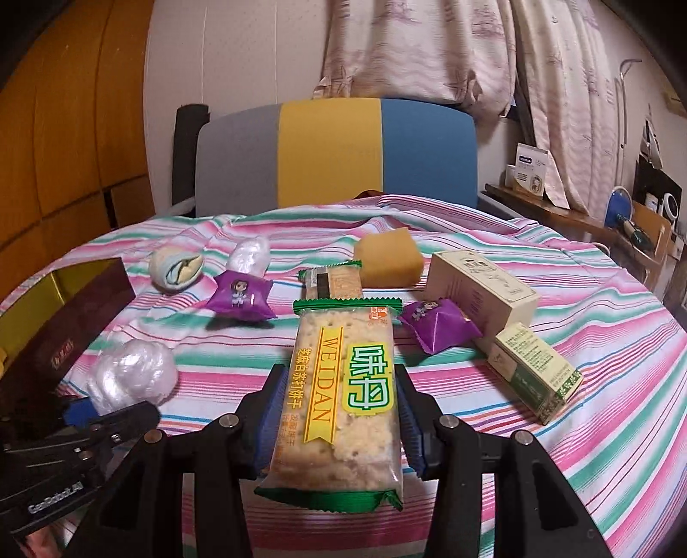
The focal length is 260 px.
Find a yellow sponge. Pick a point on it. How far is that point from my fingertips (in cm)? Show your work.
Where the fingertips would meet: at (339, 372), depth ≈ 12.9 cm
Yellow sponge: at (392, 260), depth ≈ 25.2 cm
Forward = object depth − fingertip depth = 25.2 − 12.9 = 12.3 cm
Right of the fingertips ≈ 5.3 cm
Down from the fingertips ≈ -7.5 cm
Straight-line distance = √(forward² + right² + down²) = √(12.3² + 5.3² + (-7.5)²) = 15.4 cm
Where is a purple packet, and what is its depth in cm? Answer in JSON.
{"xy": [440, 326], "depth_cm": 17.2}
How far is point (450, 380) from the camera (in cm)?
16.2
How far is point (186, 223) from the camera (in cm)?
46.7
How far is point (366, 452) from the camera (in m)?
0.080
